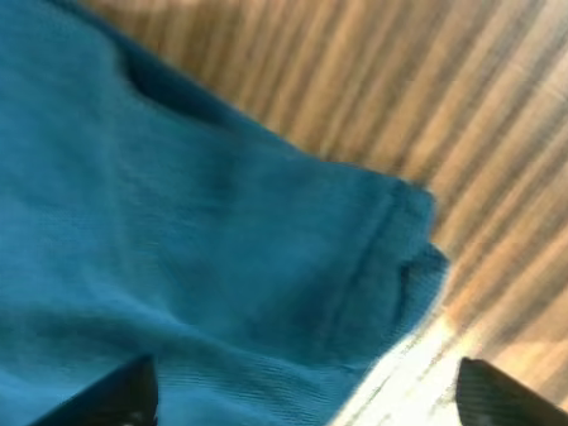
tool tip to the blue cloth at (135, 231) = 59 millimeters
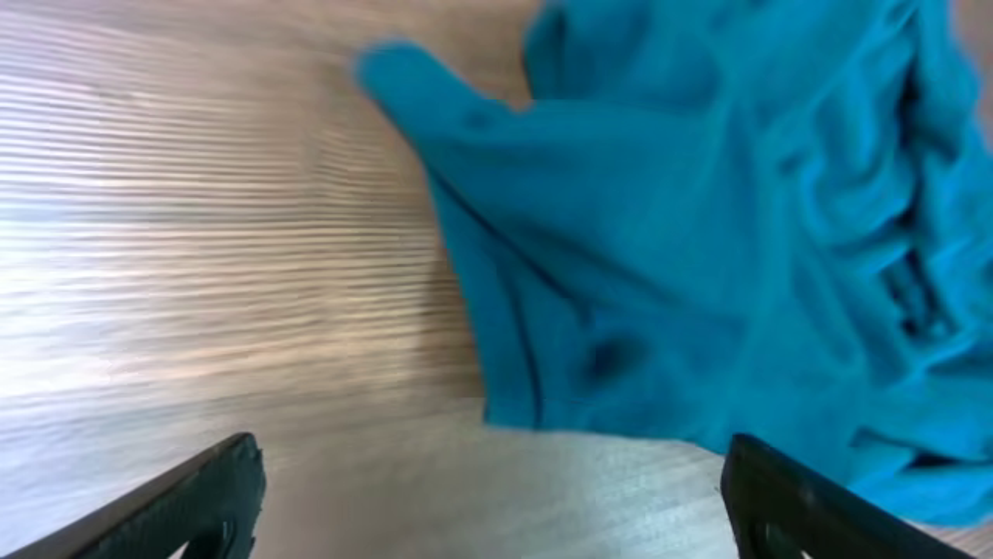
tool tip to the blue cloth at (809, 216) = 238 millimeters
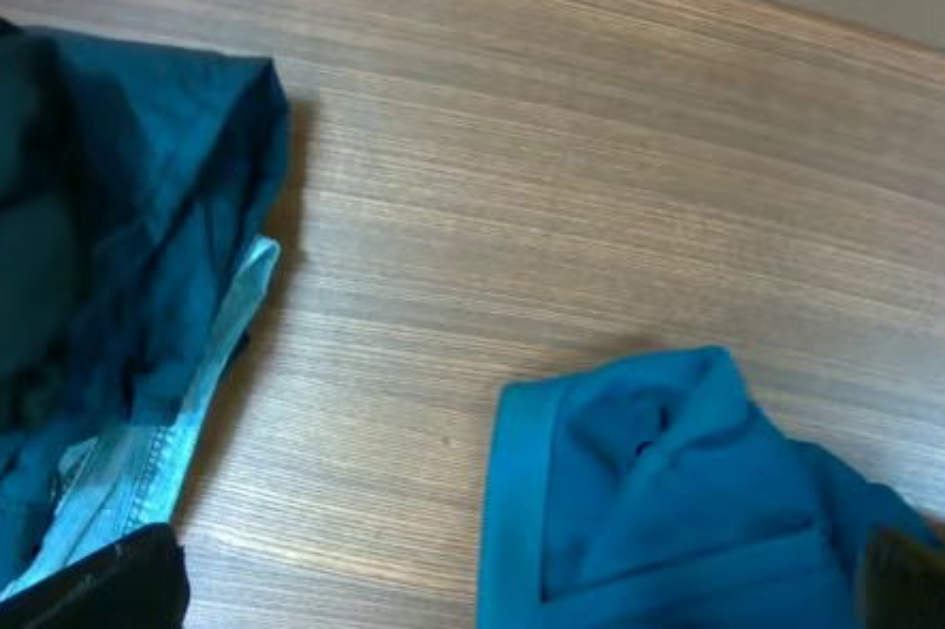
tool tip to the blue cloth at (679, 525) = 287 millimeters
